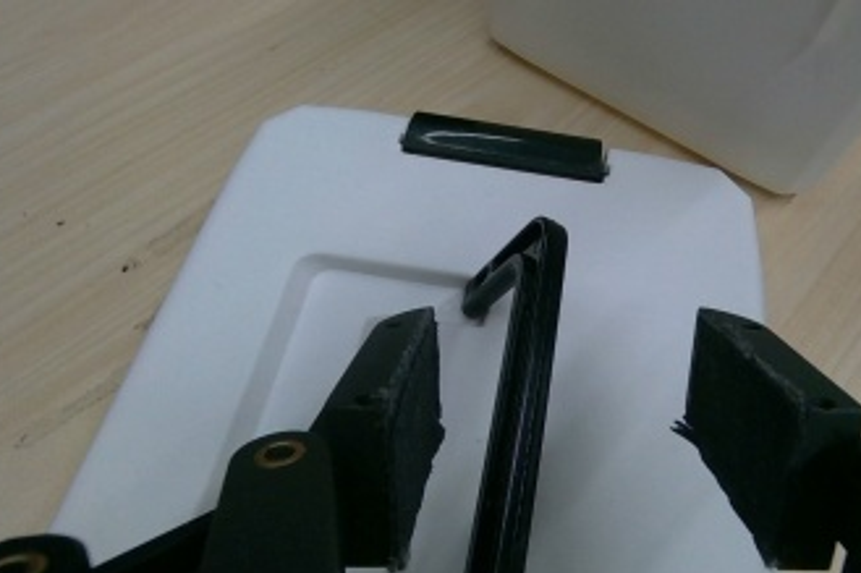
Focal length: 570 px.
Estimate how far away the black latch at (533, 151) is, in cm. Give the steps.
Actual span ≈ 6.7 cm
Opposite edges: (405, 131), (604, 162)
Apparent span = √((604 - 405)² + (162 - 131)²) = 201 px
Distance = focal length · actual span / apparent span = 570 · 6.7 / 201 = 19.0 cm
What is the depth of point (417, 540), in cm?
14.0
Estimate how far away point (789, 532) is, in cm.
7.5
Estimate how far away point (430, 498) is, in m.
0.145
